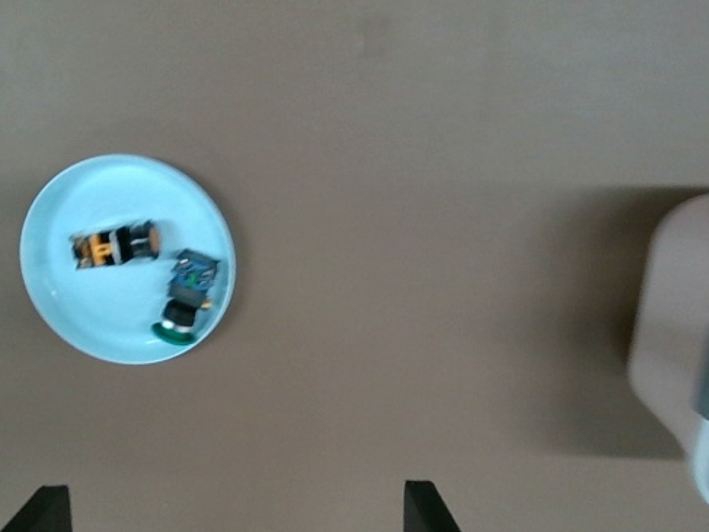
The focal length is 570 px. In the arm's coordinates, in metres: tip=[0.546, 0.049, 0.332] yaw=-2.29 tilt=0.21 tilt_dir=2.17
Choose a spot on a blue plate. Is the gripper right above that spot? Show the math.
Blue plate: at (102, 309)
Spot straight below the gripper: (285, 238)
Error right in the image ≈ -0.166 m
Error up in the image ≈ -0.063 m
Image right, in the arm's axes = (cos(yaw), sin(yaw)) = (cos(-2.29), sin(-2.29)) = (-0.659, -0.752)
Image up, in the arm's axes = (-sin(yaw), cos(yaw)) = (0.752, -0.659)
Move = error right · image right + error up · image up = -0.166 · (-0.659, -0.752) + (-0.063) · (0.752, -0.659) = (0.062, 0.166) m
Goal = tip + move = (0.546, 0.049) + (0.062, 0.166) = (0.608, 0.215) m
Distance to move = √(0.062² + 0.166²) = 0.177 m
Lined up (within 0.02 m)? 0.177 ≥ 0.02, so no
